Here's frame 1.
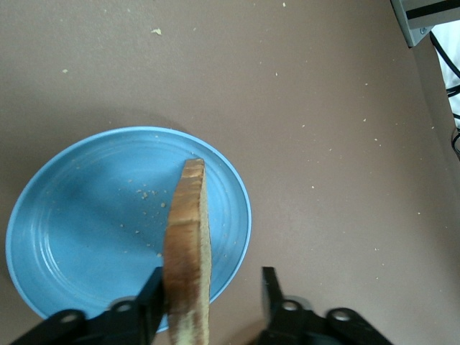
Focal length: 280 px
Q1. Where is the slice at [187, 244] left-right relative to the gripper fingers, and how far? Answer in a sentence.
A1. Measured sideways from the fingers, the position of the slice at [187, 244] is 1.2 cm left.

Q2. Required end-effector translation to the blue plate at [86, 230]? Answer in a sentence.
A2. The hand-frame displacement from the fingertips to the blue plate at [86, 230] is 11.4 cm left, 1.0 cm up and 7.2 cm forward.

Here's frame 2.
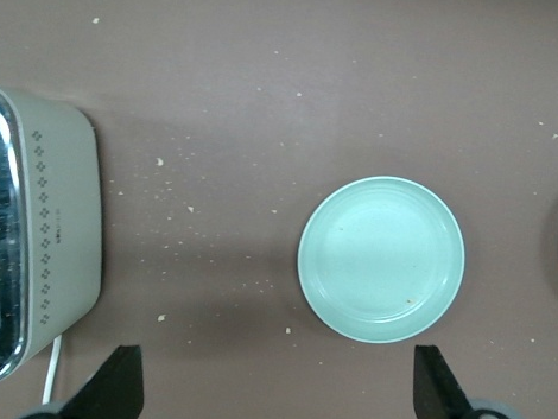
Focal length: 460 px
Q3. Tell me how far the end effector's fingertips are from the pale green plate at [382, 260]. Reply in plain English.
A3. Distance from the fingertips to the pale green plate at [382, 260]: 41.0 cm.

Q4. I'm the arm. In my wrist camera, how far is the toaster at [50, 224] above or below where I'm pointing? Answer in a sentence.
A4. Looking through the wrist camera, the vertical separation between the gripper's forward line and the toaster at [50, 224] is 0.3 cm up.

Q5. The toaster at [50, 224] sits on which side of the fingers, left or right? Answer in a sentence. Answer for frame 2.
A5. The side of the gripper that the toaster at [50, 224] is on is the left.

